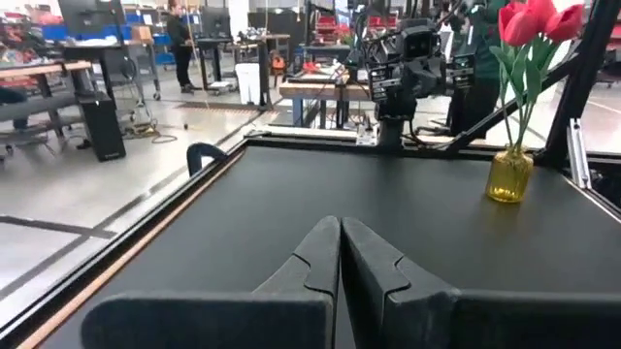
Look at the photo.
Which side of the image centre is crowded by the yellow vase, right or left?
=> Right.
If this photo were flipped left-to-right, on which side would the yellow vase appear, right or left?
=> Left.
